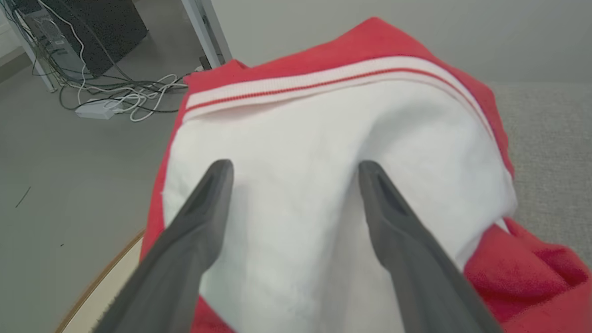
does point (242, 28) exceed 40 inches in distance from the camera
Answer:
No
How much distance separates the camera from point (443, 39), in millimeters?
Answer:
Approximately 541 millimeters
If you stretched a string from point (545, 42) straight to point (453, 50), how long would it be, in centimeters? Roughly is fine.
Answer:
Approximately 13 centimeters
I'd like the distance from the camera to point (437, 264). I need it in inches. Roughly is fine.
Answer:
Approximately 3 inches
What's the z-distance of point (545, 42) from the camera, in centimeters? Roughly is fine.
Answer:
Approximately 48 centimeters
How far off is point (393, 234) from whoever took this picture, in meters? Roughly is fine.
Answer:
Approximately 0.08 meters
